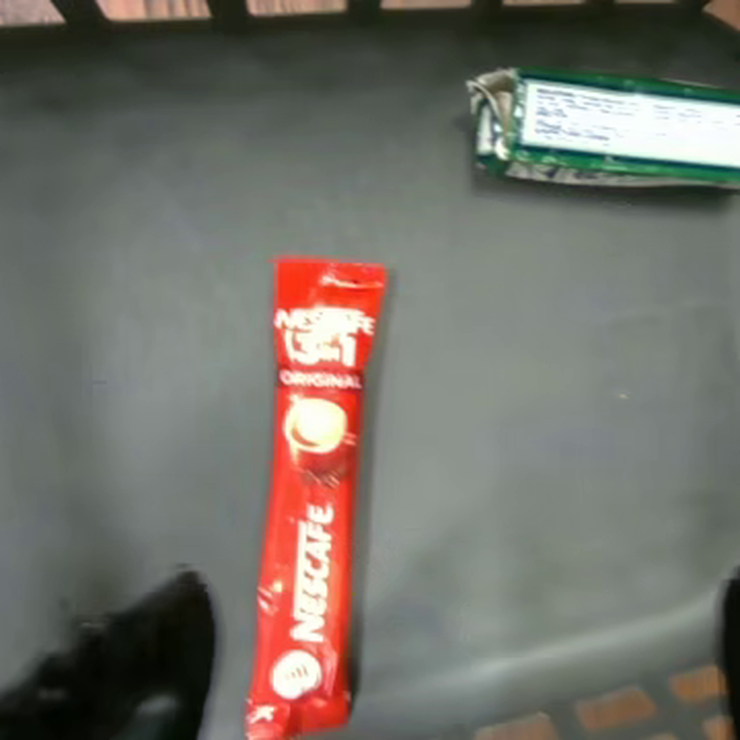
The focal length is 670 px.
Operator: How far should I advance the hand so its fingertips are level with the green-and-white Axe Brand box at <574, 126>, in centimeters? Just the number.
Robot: 13.4
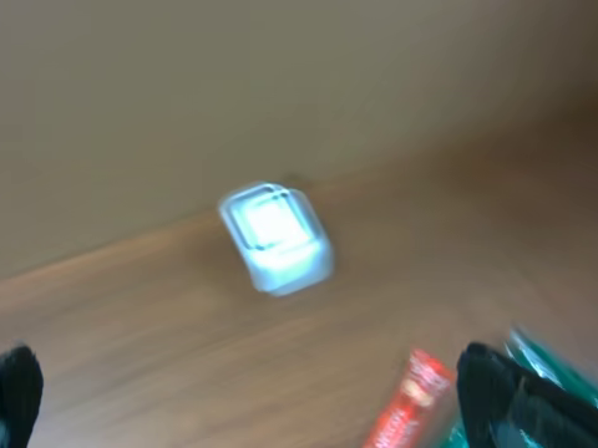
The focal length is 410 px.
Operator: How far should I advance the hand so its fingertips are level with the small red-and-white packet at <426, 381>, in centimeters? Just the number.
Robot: 26.1
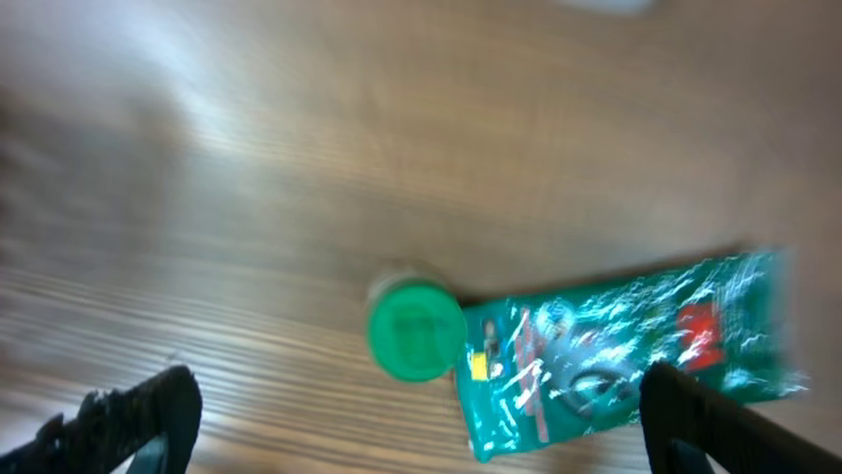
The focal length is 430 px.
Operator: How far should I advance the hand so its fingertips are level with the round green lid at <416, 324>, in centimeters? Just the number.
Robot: 16.5
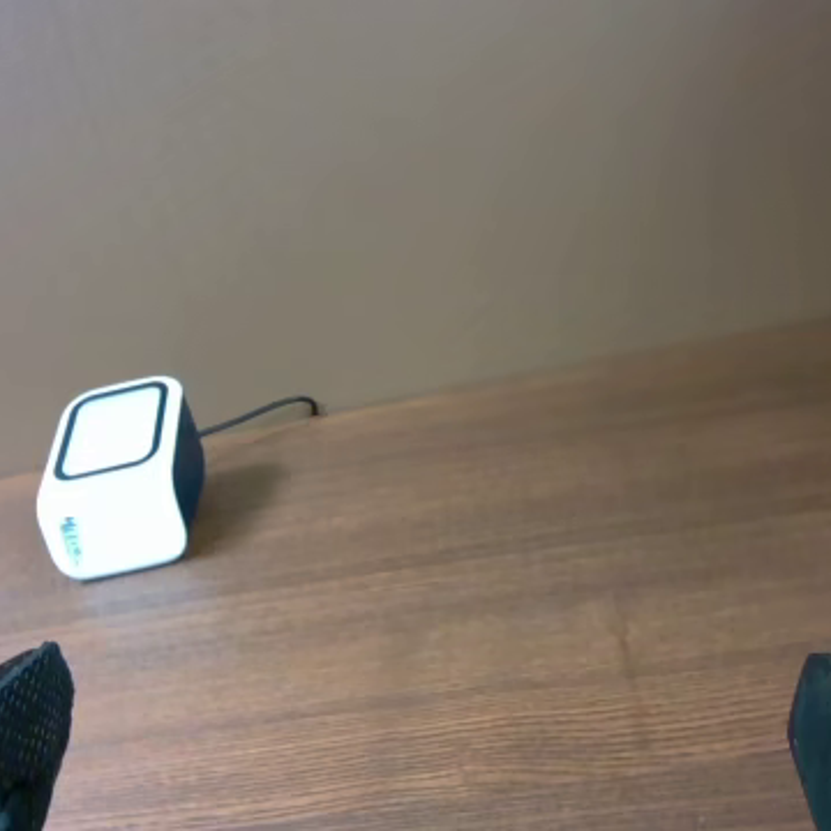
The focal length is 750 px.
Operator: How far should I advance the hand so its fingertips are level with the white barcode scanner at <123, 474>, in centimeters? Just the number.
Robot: 33.3
